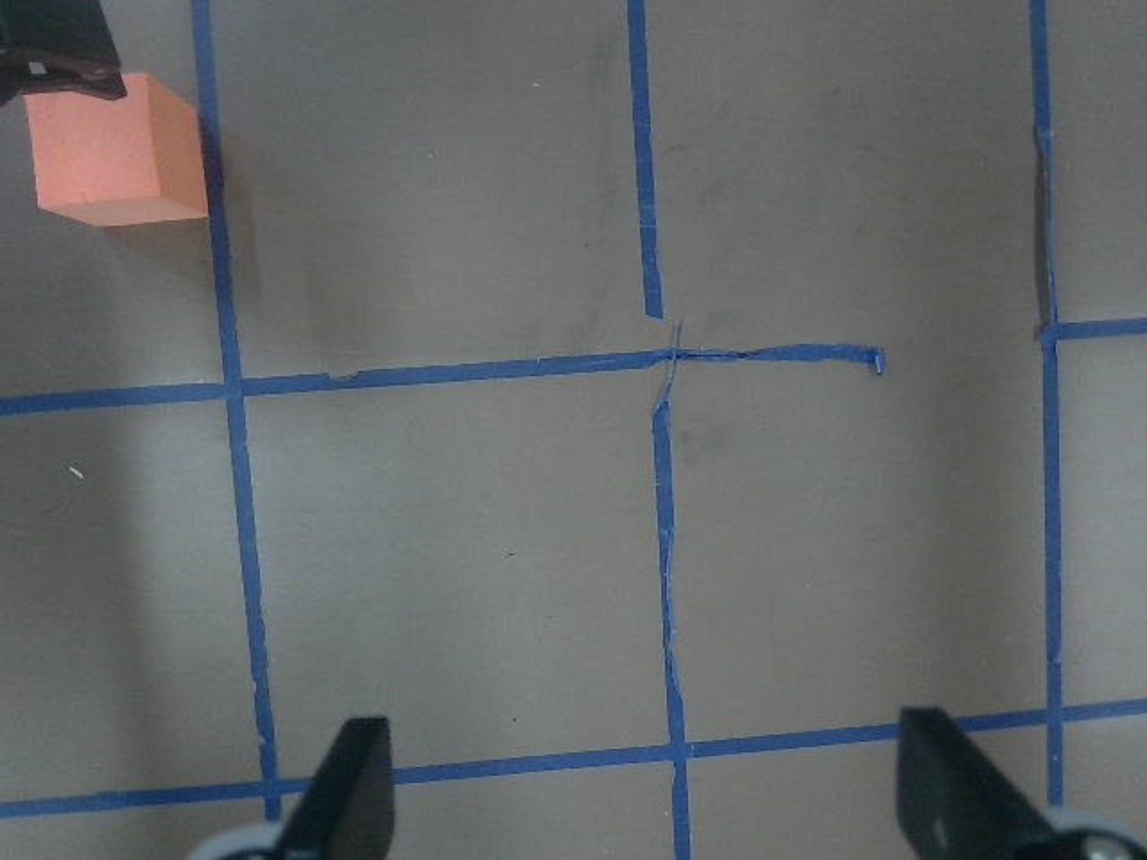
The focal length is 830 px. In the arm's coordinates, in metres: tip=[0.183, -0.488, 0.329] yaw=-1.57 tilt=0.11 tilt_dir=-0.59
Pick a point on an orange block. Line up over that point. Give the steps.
Orange block: at (117, 162)
Going straight down, the gripper lands at: (569, 523)
Offset right in the picture ≈ -0.220 m
Offset up in the picture ≈ 0.192 m
Picture right, in the arm's axes = (cos(yaw), sin(yaw)) = (cos(-1.57), sin(-1.57)) = (0.001, -1.000)
Picture up, in the arm's axes = (-sin(yaw), cos(yaw)) = (1.000, 0.001)
Move = offset right · picture right + offset up · picture up = -0.220 · (0.001, -1.000) + 0.192 · (1.000, 0.001) = (0.192, 0.220) m
New position = tip + move = (0.183, -0.488) + (0.192, 0.220) = (0.375, -0.268) m
Distance to move = √(0.192² + 0.220²) = 0.292 m
Lined up before moving (within 0.02 m)? 0.292 ≥ 0.02, so no
